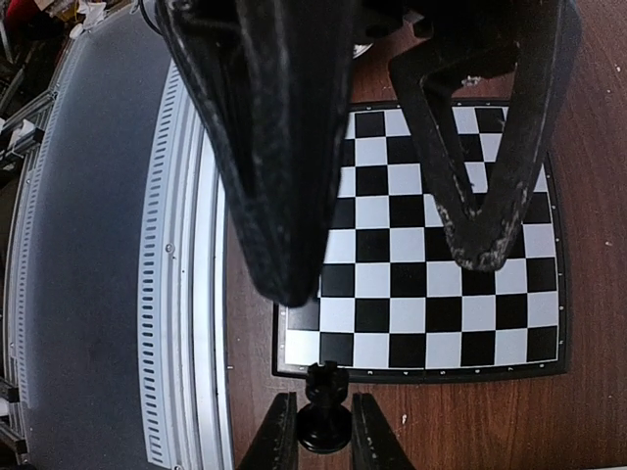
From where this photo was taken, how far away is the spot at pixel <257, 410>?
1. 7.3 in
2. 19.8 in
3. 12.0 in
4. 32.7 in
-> 3
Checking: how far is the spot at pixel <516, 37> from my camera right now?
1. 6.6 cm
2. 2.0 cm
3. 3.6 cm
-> 1
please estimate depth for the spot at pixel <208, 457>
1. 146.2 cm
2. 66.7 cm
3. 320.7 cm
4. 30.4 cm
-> 4
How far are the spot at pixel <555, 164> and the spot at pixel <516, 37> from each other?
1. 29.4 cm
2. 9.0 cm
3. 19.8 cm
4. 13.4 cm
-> 1
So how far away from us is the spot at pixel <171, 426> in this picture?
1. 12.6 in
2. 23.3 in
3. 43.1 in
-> 1
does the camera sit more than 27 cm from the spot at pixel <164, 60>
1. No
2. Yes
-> 2
